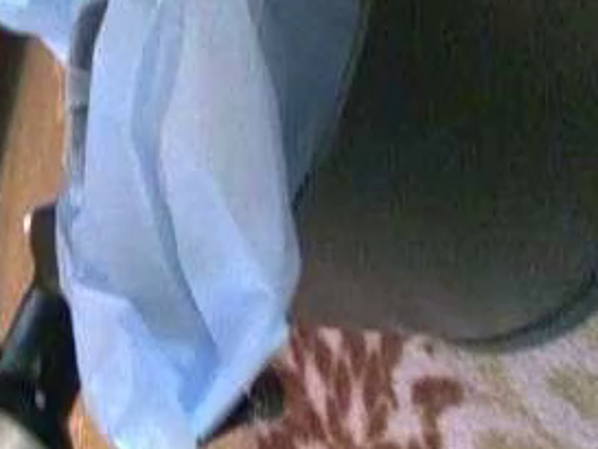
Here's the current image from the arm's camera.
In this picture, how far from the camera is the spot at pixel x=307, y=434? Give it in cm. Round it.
About 60 cm from the camera.
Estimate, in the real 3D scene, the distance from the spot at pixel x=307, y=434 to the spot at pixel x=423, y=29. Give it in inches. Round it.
Roughly 15 in.
